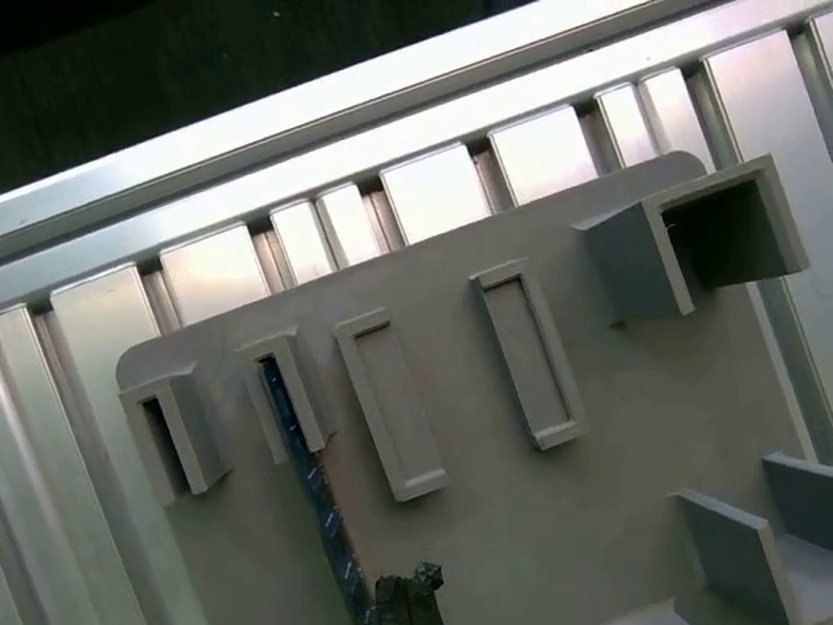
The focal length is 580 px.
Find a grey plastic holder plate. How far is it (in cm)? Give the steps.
Position in the image: (452, 375)
Edges: (184, 553), (765, 344)
Size in the image = √((765 − 184)² + (553 − 344)²) = 617 px
Physical size ≈ 20.7 cm
Depth = focal length × physical size / size in the image = 580 × 20.7 / 617 = 19.5 cm
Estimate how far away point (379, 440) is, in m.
0.178
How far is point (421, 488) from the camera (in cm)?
17.9
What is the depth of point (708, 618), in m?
0.193
